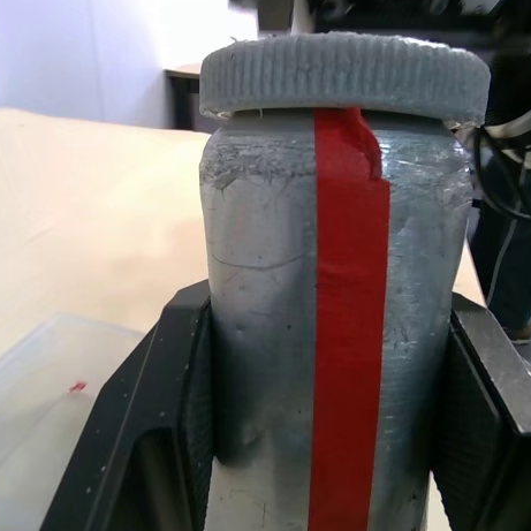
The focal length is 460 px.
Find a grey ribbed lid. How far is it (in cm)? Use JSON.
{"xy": [313, 70], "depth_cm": 6.2}
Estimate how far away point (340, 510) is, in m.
0.070
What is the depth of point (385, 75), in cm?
6.1
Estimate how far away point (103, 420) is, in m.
0.061
